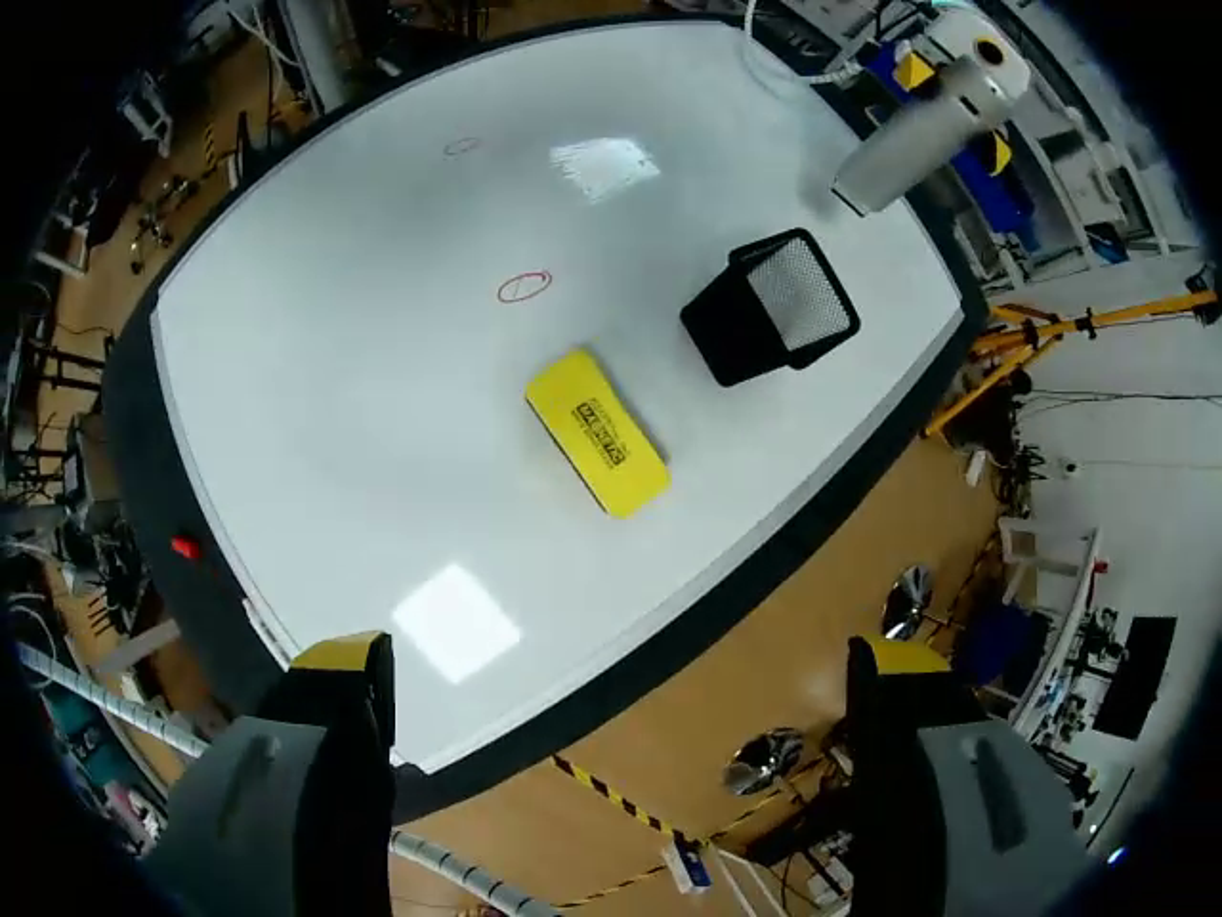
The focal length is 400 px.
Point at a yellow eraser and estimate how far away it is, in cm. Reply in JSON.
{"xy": [569, 396], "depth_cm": 25.7}
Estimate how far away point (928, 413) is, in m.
0.368
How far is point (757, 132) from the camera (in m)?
0.314
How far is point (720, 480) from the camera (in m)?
0.306
